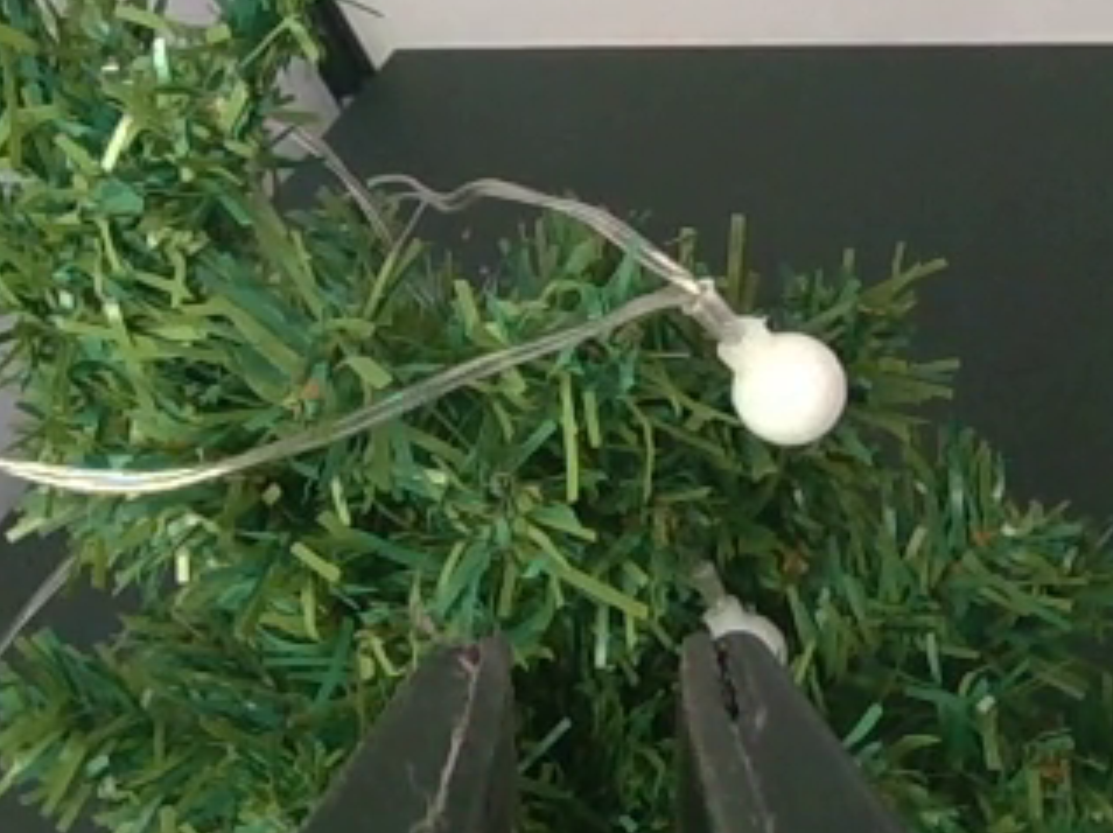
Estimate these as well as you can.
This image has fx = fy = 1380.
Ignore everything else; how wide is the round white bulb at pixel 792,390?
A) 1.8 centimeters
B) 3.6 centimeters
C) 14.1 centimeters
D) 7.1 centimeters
A
